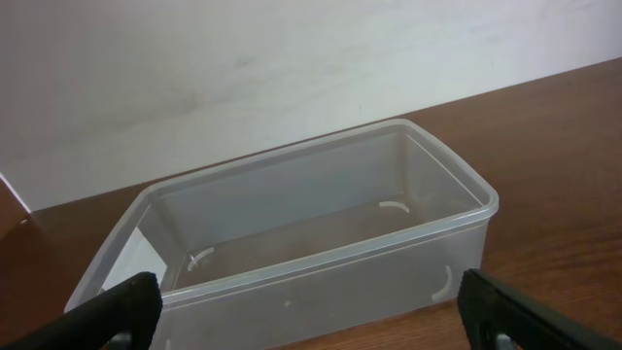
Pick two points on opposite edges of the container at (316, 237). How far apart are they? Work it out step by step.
True span: about 31.8 cm
Edge pixels: (68, 303), (493, 190)
Span in the image = sqrt((493 - 68)^2 + (303 - 190)^2) = 440 px
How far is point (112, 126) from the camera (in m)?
0.582
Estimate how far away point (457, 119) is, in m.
0.558
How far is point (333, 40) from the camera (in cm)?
55.1
